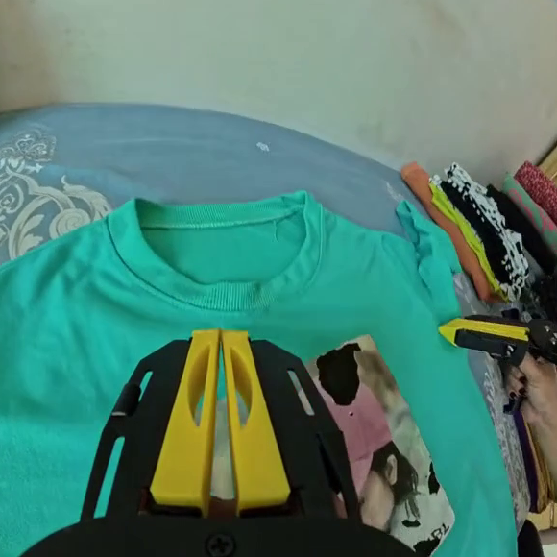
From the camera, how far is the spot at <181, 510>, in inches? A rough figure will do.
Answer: 2 inches from the camera.
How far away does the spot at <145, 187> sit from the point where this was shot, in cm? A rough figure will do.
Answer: Approximately 33 centimetres.
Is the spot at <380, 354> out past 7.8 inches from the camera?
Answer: yes
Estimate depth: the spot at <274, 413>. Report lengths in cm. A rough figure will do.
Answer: Approximately 8 centimetres.
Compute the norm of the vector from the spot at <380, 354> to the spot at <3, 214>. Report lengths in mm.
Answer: Roughly 502 millimetres in a straight line.
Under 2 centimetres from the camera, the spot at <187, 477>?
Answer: no
